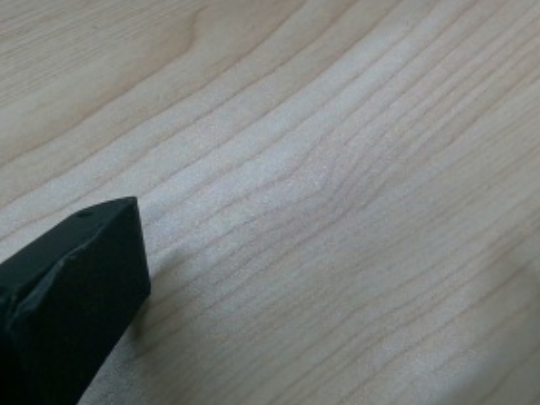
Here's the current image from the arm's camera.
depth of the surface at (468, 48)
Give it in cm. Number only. 15.1
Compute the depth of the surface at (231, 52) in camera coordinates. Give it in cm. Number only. 16.0
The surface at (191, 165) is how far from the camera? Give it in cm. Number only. 14.6
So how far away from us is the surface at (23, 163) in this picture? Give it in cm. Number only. 15.2
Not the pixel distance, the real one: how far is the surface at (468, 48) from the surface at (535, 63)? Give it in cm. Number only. 2.5
